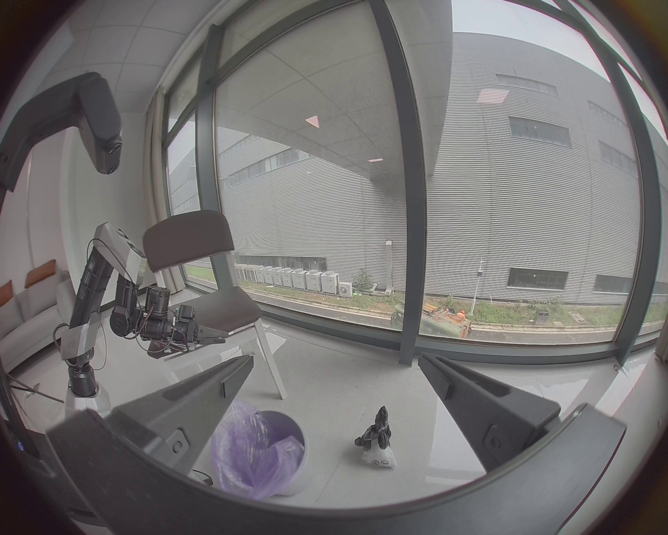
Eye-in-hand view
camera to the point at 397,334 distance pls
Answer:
About 33.2 in from the camera.
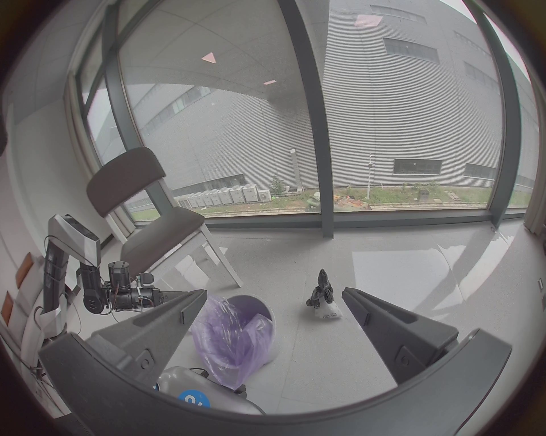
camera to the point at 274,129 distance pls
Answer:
About 27.3 in from the camera.
